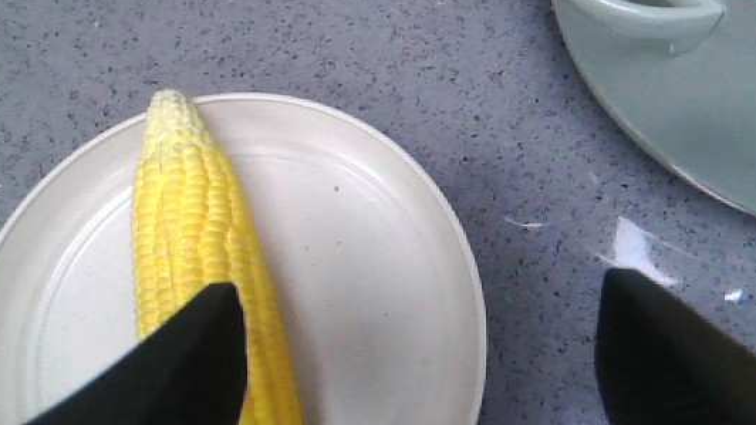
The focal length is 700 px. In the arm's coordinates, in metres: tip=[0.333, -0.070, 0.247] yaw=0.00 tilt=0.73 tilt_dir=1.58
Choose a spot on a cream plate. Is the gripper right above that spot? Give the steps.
Cream plate: at (368, 253)
Spot straight below the gripper: (414, 371)
Offset right in the image ≈ -0.019 m
Offset up in the image ≈ 0.045 m
Image right, in the arm's axes = (cos(yaw), sin(yaw)) = (cos(0.00), sin(0.00)) = (1.000, 0.000)
Image up, in the arm's axes = (-sin(yaw), cos(yaw)) = (0.000, 1.000)
Move = offset right × image right + offset up × image up = -0.019 × (1.000, 0.000) + 0.045 × (0.000, 1.000) = (-0.019, 0.045) m
Target = tip + move = (0.333, -0.070) + (-0.019, 0.045) = (0.314, -0.025) m
Length of the move = √((-0.019)² + 0.045²) = 0.049 m
Lined up (within 0.02 m)? 0.049 ≥ 0.02, so no
